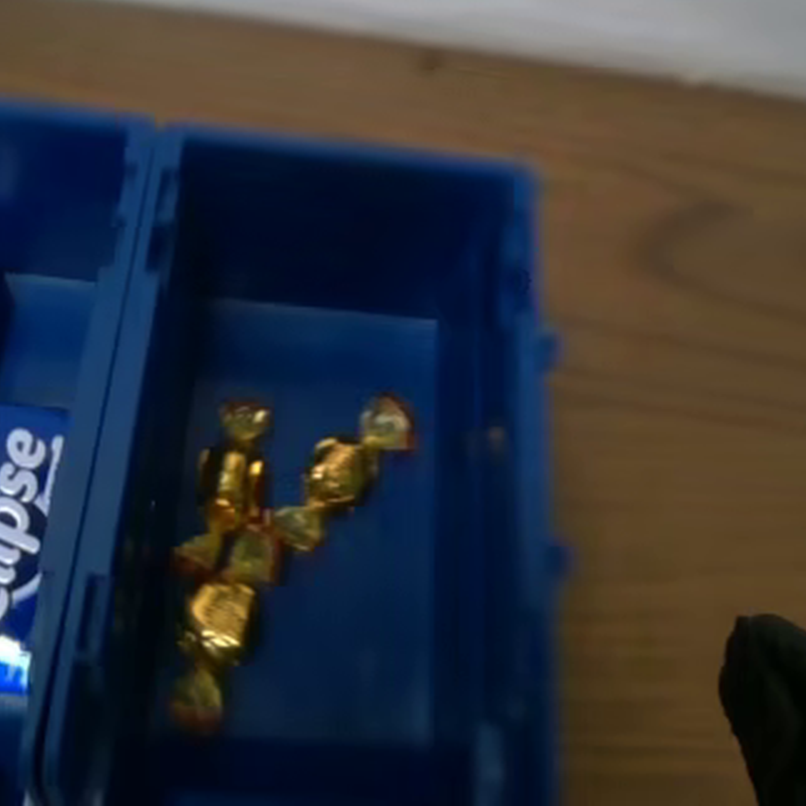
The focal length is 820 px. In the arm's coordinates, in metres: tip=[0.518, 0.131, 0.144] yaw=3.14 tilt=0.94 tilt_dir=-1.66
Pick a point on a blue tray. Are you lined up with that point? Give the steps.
Blue tray: pixel (335, 273)
Going straight down, the gripper lands at: (286, 690)
Error right in the picture: about 0.007 m
Error up in the picture: about 0.124 m
Picture right, in the arm's axes = (cos(yaw), sin(yaw)) = (cos(3.14), sin(3.14)) = (-1.000, 0.002)
Picture up, in the arm's axes = (-sin(yaw), cos(yaw)) = (-0.002, -1.000)
Move = error right * picture right + error up * picture up = 0.007 * (-1.000, 0.002) + 0.124 * (-0.002, -1.000) = (-0.007, -0.124) m
Target = tip + move = (0.518, 0.131) + (-0.007, -0.124) = (0.511, 0.007) m
Distance to move = sqrt((-0.007)^2 + (-0.124)^2) = 0.124 m
Lined up (within 0.02 m)? 0.124 >= 0.02, so no
